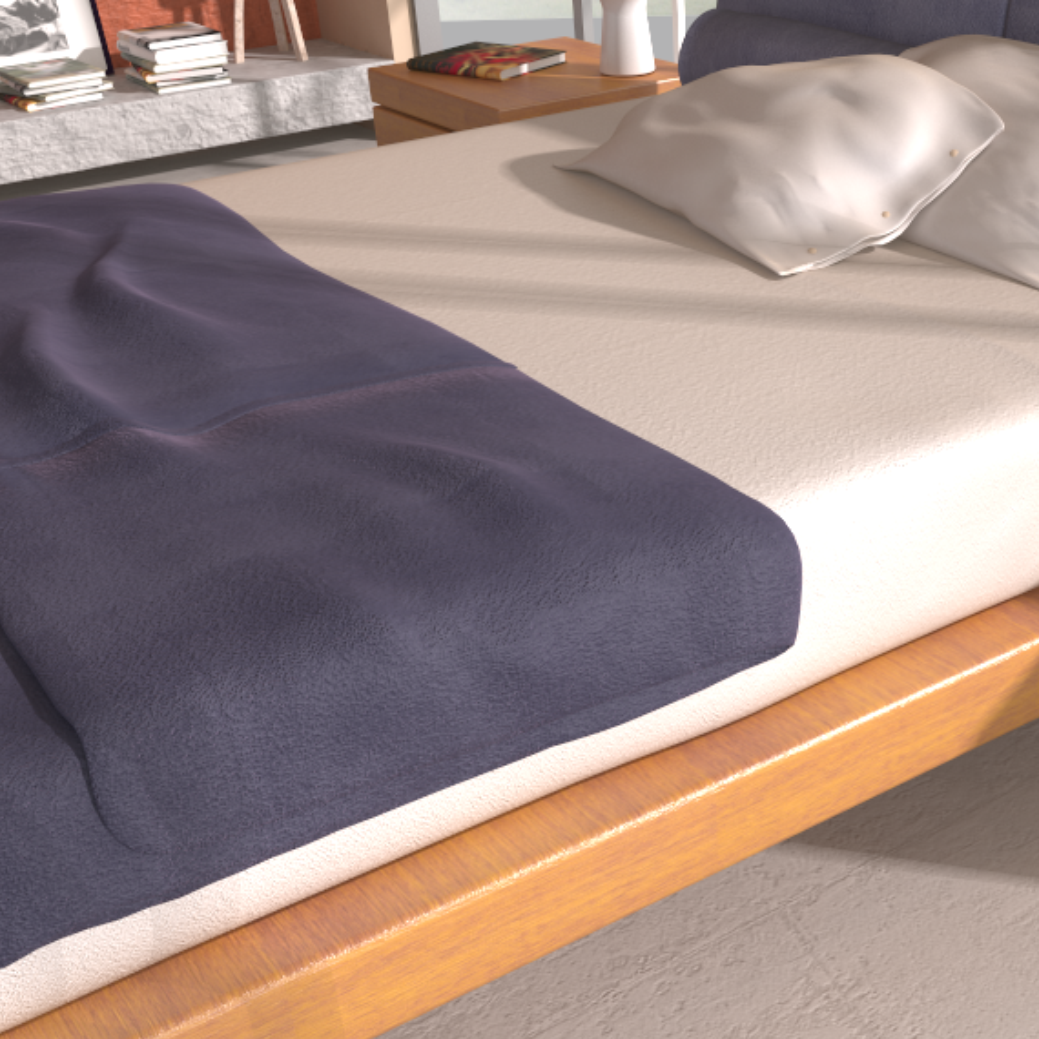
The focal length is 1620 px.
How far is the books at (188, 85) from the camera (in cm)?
529.0
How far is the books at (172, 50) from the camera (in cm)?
523.8
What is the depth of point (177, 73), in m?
5.242
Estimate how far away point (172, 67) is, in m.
5.242
